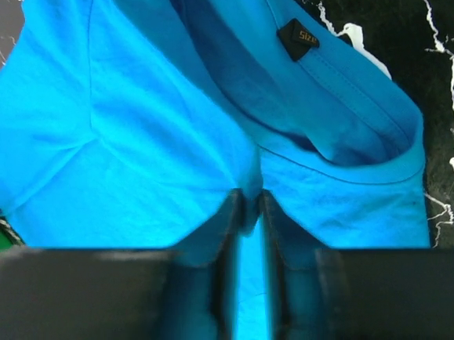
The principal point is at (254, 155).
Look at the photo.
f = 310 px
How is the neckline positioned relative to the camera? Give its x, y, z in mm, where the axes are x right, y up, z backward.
52, -12, -176

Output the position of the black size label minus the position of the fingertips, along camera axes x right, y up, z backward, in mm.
23, 76, 0

